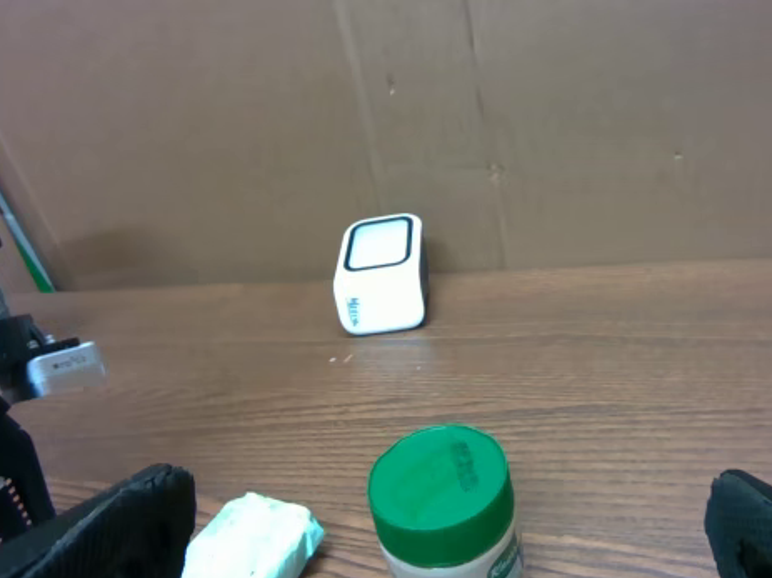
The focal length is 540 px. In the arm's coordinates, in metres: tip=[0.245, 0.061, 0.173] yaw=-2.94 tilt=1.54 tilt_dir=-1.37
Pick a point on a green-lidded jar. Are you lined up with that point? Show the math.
Green-lidded jar: pixel (441, 482)
Spot straight below the gripper: below the picture
Offset right in the picture ≈ -0.023 m
Offset up in the picture ≈ 0.110 m
Picture right, in the arm's axes = (cos(yaw), sin(yaw)) = (cos(-2.94), sin(-2.94)) = (-0.980, -0.200)
Picture up, in the arm's axes = (-sin(yaw), cos(yaw)) = (0.200, -0.980)
Move = offset right × picture right + offset up × picture up = -0.023 × (-0.980, -0.200) + 0.110 × (0.200, -0.980) = (0.045, -0.103) m
Target = tip + move = (0.245, 0.061) + (0.045, -0.103) = (0.290, -0.042) m
Length of the move = √(0.045² + (-0.103)²) = 0.112 m
Lined up (within 0.02 m)? 0.112 ≥ 0.02, so no
